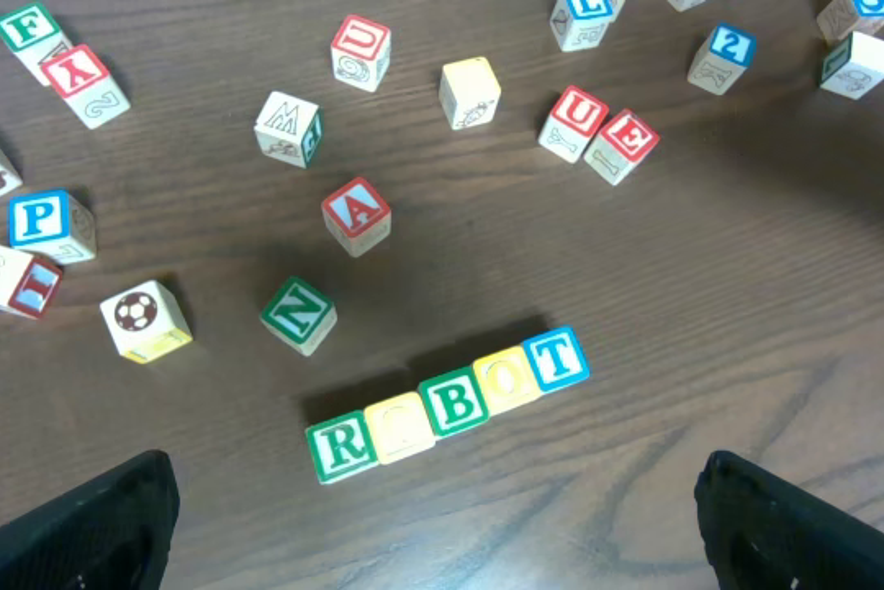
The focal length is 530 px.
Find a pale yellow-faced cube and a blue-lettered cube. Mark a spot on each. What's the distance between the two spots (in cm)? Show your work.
Pale yellow-faced cube: at (470, 90), depth ≈ 33.4 cm
Blue-lettered cube: at (48, 218), depth ≈ 28.3 cm
Difference across the image ≈ 24.6 cm
Depth difference = 33.4 - 28.3 = 5.1 cm
Distance = sqrt(difference across the image^2 + depth difference^2) = sqrt(24.6^2 + 5.1^2) = 25.1 cm
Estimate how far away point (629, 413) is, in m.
0.31
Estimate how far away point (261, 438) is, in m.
0.29
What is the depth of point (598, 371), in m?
0.32
